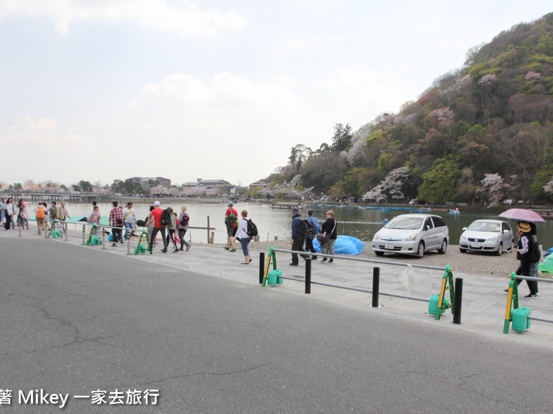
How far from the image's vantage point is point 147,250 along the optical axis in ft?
45.6

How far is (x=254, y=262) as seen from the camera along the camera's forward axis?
12.1m

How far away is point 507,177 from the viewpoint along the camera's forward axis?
61.6 meters

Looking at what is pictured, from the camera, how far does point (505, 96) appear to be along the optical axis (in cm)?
7645

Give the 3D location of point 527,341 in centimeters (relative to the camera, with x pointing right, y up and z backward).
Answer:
(342, -184, -492)

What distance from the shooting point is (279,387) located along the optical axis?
11.4ft

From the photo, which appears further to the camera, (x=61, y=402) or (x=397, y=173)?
(x=397, y=173)

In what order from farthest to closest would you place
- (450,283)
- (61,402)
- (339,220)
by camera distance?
(339,220) → (450,283) → (61,402)

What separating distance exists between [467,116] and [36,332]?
8880cm

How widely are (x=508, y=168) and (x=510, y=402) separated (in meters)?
71.2

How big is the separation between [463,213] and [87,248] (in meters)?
60.8

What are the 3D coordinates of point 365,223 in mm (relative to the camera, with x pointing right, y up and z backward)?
(10622, -2033, -43287)

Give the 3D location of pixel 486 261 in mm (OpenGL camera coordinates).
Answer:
(7847, -2044, -13495)

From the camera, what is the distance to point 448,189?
225 ft

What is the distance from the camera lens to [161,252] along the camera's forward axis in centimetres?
1421

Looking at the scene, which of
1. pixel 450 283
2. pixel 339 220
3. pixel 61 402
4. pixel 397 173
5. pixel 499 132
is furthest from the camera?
pixel 397 173

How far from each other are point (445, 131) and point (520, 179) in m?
20.6

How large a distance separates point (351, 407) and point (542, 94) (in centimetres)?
8504

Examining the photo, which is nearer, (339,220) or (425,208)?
(339,220)

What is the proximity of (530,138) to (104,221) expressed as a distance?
6480cm

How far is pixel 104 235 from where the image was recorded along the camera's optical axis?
15063 mm

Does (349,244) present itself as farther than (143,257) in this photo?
Yes

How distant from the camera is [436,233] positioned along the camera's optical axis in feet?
50.2
